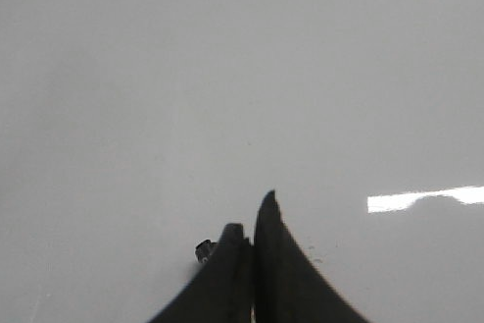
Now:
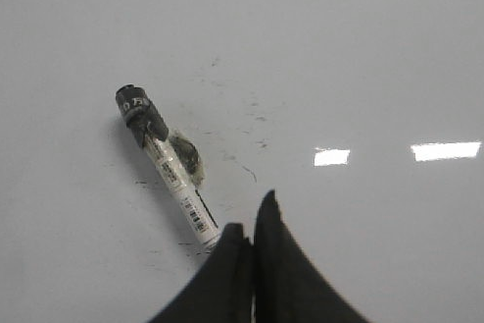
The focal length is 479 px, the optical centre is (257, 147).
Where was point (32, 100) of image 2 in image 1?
[126, 249]
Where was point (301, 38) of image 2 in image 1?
[348, 188]
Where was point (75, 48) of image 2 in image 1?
[159, 203]
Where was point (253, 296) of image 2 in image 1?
on the gripper
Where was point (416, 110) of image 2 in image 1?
[457, 251]
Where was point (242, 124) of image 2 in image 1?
hidden
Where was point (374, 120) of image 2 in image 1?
[419, 261]
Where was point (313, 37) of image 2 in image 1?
[359, 187]
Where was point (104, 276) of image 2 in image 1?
out of view
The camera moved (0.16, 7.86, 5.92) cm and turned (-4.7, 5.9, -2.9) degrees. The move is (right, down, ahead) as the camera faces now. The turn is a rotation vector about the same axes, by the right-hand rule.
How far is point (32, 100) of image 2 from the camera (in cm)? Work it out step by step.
In image 1: (126, 249)
Lens distortion: small
Corrected for the turn = (126, 249) rotated by (4.7, -5.9, 2.9) degrees = (69, 203)
Parallax in y = 203 - 100 = 103 px
Pixels from centre = 203 - 147 = 56 px
Depth = (focal length * move down - pixels from centre * move ahead) / parallax = (479 * 7.86 - 56 * 5.92) / 103 = (3764.94 - 331.52) / 103 = 3433.42 / 103 = 33.3 cm
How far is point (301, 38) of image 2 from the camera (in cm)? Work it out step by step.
In image 1: (348, 188)
Lens distortion: small
Corrected for the turn = (348, 188) rotated by (4.7, -5.9, 2.9) degrees = (296, 152)
Parallax in y = 152 - 38 = 114 px
Pixels from centre = 152 - 147 = 5 px
Depth = (focal length * move down - pixels from centre * move ahead) / parallax = (479 * 7.86 - 5 * 5.92) / 114 = (3764.94 - 29.6) / 114 = 3735.34 / 114 = 32.8 cm
